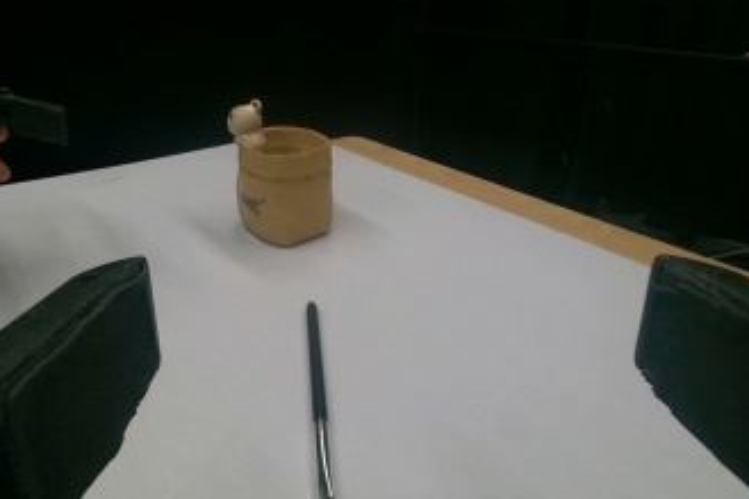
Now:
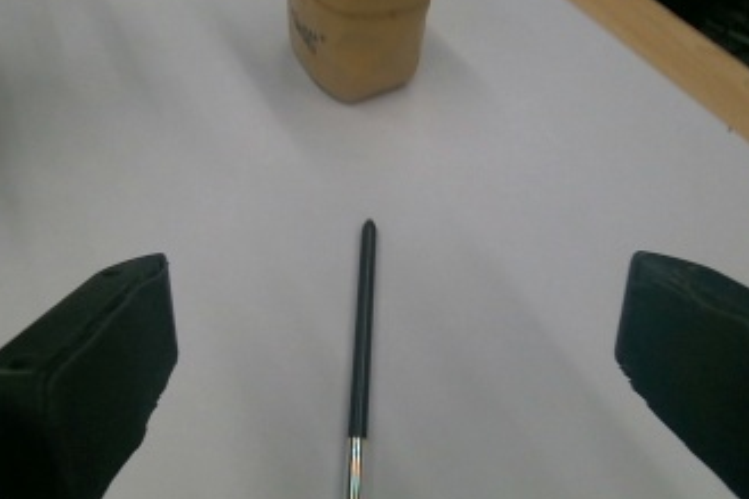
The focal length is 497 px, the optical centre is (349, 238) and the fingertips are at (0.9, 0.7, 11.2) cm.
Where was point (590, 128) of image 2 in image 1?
[465, 242]
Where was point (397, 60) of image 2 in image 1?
[316, 210]
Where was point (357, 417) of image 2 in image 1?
[318, 407]
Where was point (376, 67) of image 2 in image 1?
[302, 216]
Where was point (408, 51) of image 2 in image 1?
[323, 203]
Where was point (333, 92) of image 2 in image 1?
[275, 241]
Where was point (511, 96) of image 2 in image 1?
[404, 232]
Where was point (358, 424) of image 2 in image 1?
[320, 411]
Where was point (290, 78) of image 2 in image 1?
[242, 240]
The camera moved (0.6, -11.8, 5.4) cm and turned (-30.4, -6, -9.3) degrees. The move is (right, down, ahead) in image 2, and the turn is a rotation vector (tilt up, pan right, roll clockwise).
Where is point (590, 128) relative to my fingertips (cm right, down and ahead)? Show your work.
In image 1: (465, 242)
Lens distortion: small
Corrected for the turn = (465, 242) rotated by (30.4, 6, 9.3) degrees = (565, -23)
Parallax in y = -23 - 128 = -151 px
Pixels from centre = -23 - 238 = -261 px
Depth = (focal length · move down - pixels from centre · move ahead) / parallax = (497 · (-11.8) - (-261) · 5.4) / (-151) = (-5864.6 - (-1409.4)) / (-151) = -4455.2 / (-151) = 29.5 cm
Right of the camera = (x - centre x) · depth / focal length = (590 - 349) · 29.5 / 497 = 14.3 cm
Down from the camera = (y - centre y) · depth / focal length = (128 - 238) · 29.5 / 497 = -6.5 cm
Offset = (right, down, depth) - fingertips = (14.3, -6.5, 29.5) - (0.9, 0.7, 11.2) = (13.4, -7.2, 18.3) cm
Between the fingers? no
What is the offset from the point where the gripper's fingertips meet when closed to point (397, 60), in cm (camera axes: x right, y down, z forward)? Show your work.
In image 1: (316, 210)
Lens distortion: small
Corrected for the turn = (316, 210) rotated by (30.4, 6, 9.3) degrees = (399, -93)
Parallax in y = -93 - 60 = -153 px
Pixels from centre = -93 - 238 = -331 px
Depth = (focal length · move down - pixels from centre · move ahead) / parallax = (497 · (-11.8) - (-331) · 5.4) / (-153) = (-5864.6 - (-1787.4)) / (-153) = -4077.2 / (-153) = 26.6 cm
Right of the camera = (x - centre x) · depth / focal length = (397 - 349) · 26.6 / 497 = 2.6 cm
Down from the camera = (y - centre y) · depth / focal length = (60 - 238) · 26.6 / 497 = -9.5 cm
Offset = (right, down, depth) - fingertips = (2.6, -9.5, 26.6) - (0.9, 0.7, 11.2) = (1.7, -10.2, 15.4) cm
Between the fingers? no
